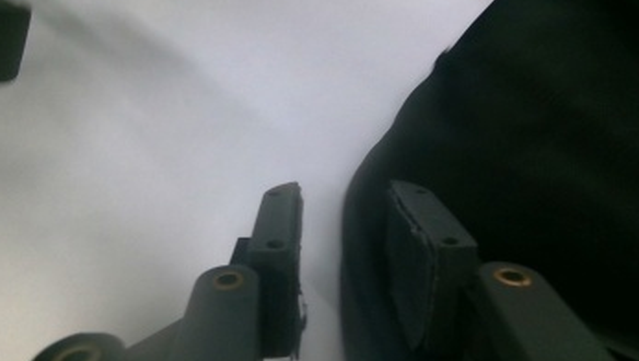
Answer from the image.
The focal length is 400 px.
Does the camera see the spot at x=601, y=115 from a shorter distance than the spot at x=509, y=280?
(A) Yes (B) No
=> (B)
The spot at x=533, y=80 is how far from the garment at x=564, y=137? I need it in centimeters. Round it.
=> 3 centimeters
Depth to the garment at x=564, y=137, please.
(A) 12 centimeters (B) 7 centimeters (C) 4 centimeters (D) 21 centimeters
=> (A)
